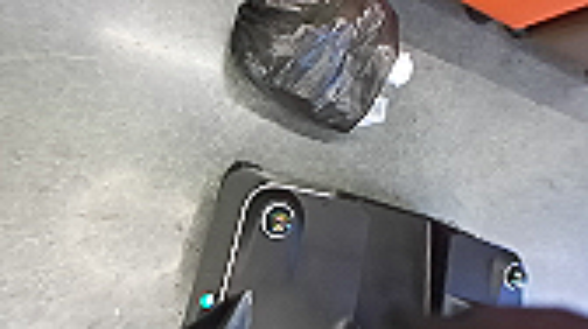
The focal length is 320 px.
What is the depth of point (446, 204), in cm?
101.1
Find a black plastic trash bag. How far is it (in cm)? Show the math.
Position in the image: (309, 64)
Endpoints: (243, 66), (393, 66)
Size in pixels = 393 - 243 = 150 px
True size ~ 30.2 cm
Distance from the camera = focal length * true size / size in pixels = 320 * 30.2 / 150 = 64.4 cm
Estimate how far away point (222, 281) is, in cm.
46.9
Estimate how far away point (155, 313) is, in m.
0.730
